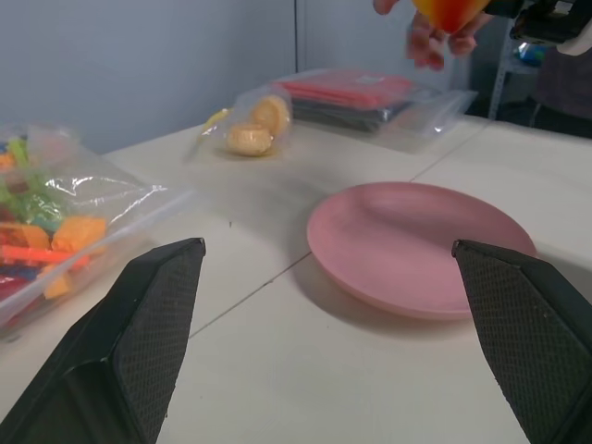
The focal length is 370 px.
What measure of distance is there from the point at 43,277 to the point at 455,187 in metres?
0.413

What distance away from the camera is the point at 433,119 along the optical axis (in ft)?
1.799

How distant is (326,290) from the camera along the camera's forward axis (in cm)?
28.9

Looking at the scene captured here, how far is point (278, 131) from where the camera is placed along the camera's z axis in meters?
0.533

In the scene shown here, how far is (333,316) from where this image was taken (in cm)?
26.6

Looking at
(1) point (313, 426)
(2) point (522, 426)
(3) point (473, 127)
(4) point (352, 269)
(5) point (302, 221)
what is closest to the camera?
(2) point (522, 426)

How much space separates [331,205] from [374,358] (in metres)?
0.166

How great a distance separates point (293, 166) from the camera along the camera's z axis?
486 millimetres

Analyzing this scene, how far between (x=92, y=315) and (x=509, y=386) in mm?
84

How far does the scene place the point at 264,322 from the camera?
26.3 cm

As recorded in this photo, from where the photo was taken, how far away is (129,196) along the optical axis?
0.284 metres

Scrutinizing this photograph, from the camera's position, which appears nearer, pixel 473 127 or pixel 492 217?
pixel 492 217

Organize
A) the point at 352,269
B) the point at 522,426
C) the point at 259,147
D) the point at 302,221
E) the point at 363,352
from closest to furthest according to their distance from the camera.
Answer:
1. the point at 522,426
2. the point at 363,352
3. the point at 352,269
4. the point at 302,221
5. the point at 259,147

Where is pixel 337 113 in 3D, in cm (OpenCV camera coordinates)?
(6.0, -17.7, 58.1)

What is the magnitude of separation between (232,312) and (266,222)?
0.120 meters

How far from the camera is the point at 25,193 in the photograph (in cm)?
30.2

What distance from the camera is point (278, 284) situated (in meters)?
0.296

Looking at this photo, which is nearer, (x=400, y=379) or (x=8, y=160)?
(x=400, y=379)

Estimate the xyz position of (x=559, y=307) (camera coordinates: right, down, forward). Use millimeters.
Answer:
(46, 15, 64)

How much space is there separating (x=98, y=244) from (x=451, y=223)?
0.308 meters

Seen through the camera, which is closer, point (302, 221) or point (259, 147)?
point (302, 221)

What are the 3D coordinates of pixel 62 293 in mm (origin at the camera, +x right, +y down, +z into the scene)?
(-174, 51, 265)

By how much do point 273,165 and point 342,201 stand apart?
151 mm
